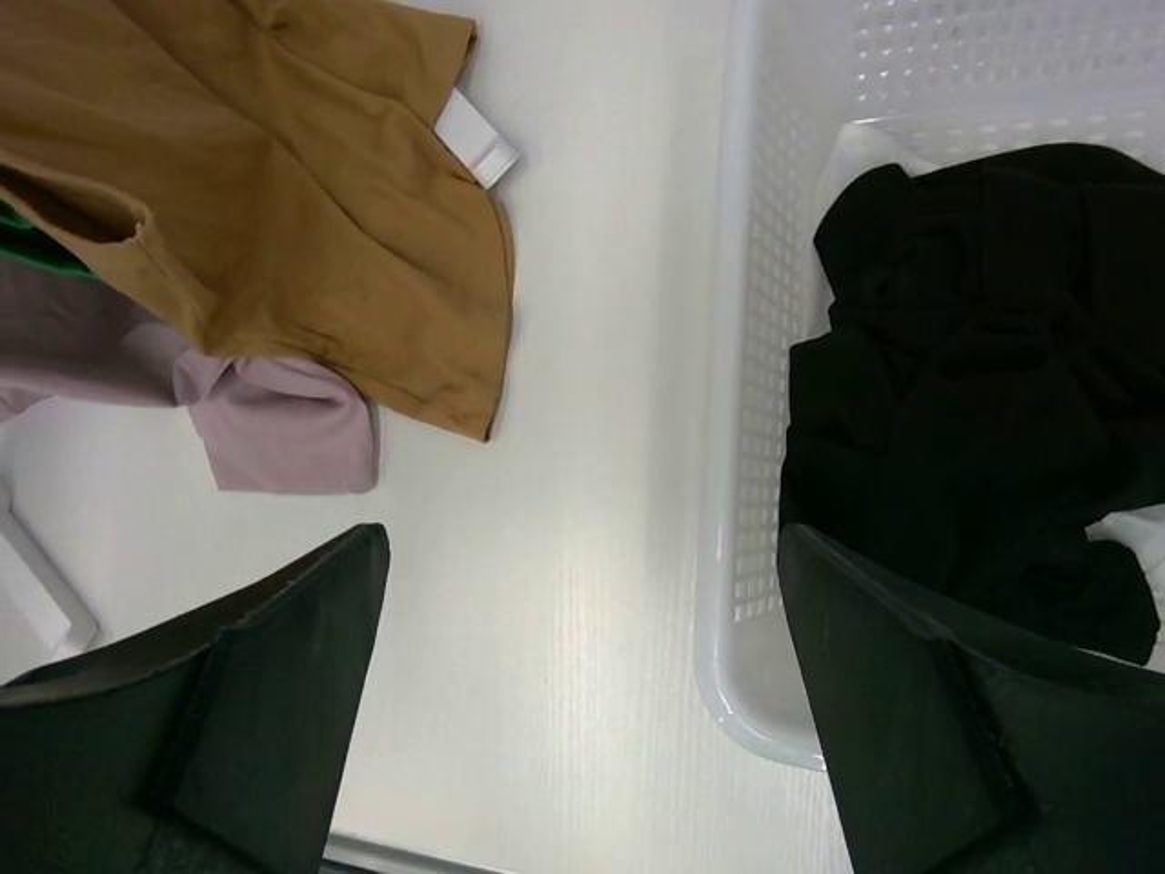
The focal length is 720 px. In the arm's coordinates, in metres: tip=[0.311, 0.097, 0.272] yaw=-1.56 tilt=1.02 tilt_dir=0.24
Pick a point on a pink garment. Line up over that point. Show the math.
Pink garment: at (284, 426)
Where the gripper would land: (718, 530)
Gap right in the image ≈ -0.309 m
Gap up in the image ≈ 0.070 m
Image right, in the arm's axes = (cos(yaw), sin(yaw)) = (cos(-1.56), sin(-1.56)) = (0.011, -1.000)
Image up, in the arm's axes = (-sin(yaw), cos(yaw)) = (1.000, 0.011)
Move = gap right × image right + gap up × image up = -0.309 × (0.011, -1.000) + 0.070 × (1.000, 0.011) = (0.067, 0.310) m
Goal = tip + move = (0.311, 0.097) + (0.067, 0.310) = (0.378, 0.407) m
Length of the move = √(0.067² + 0.310²) = 0.317 m
Already lined up (within 0.02 m)? 0.317 ≥ 0.02, so no
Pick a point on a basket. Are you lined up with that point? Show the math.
Basket: at (965, 81)
Where the gripper would land: (718, 530)
Gap right in the image ≈ 0.115 m
Gap up in the image ≈ 0.220 m
Image right, in the arm's axes = (cos(yaw), sin(yaw)) = (cos(-1.56), sin(-1.56)) = (0.011, -1.000)
Image up, in the arm's axes = (-sin(yaw), cos(yaw)) = (1.000, 0.011)
Move = gap right × image right + gap up × image up = 0.115 × (0.011, -1.000) + 0.220 × (1.000, 0.011) = (0.221, -0.113) m
Goal = tip + move = (0.311, 0.097) + (0.221, -0.113) = (0.532, -0.016) m
Length of the move = √(0.221² + (-0.113)²) = 0.248 m
Lined up (within 0.02 m)? 0.248 ≥ 0.02, so no
